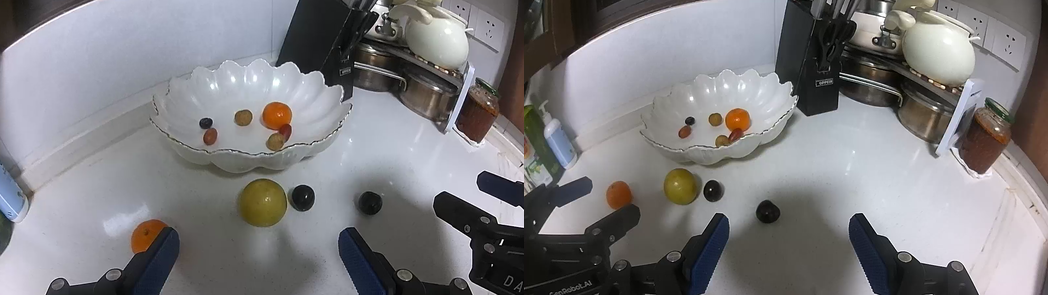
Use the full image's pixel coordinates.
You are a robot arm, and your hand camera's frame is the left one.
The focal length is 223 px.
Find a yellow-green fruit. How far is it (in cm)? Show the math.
Position in the image: (263, 202)
Edges: (238, 202), (288, 202)
Apparent span = 288 − 238 = 50 px
Actual span ≈ 4.9 cm
Distance = focal length × actual span / apparent span = 223 × 4.9 / 50 = 21.9 cm
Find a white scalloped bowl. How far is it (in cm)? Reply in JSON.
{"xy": [308, 93], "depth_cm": 36.9}
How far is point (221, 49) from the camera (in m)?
0.394
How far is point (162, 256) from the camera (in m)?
0.088
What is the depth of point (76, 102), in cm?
25.9
